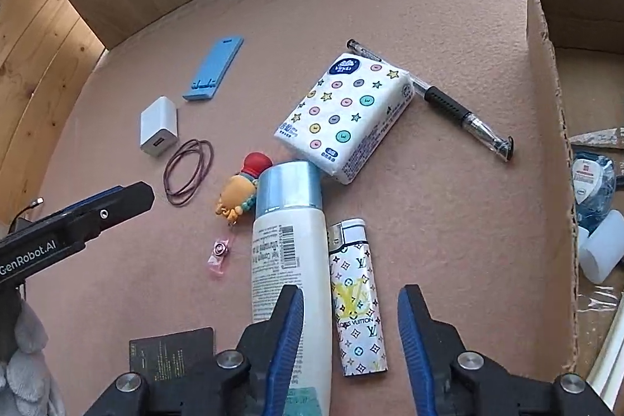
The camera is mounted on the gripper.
Looking at the picture, what's the actual width of the patterned lighter?
A. 0.023 m
B. 0.039 m
C. 0.066 m
Answer: A. 0.023 m
Find the depth of the tissue pack.
A. 0.043 m
B. 0.090 m
C. 0.188 m
Answer: C. 0.188 m
Can you measure the tissue pack seen at column 348, row 117 to the patterned lighter seen at column 356, row 299?
A. 0.061 m
B. 0.098 m
Answer: B. 0.098 m
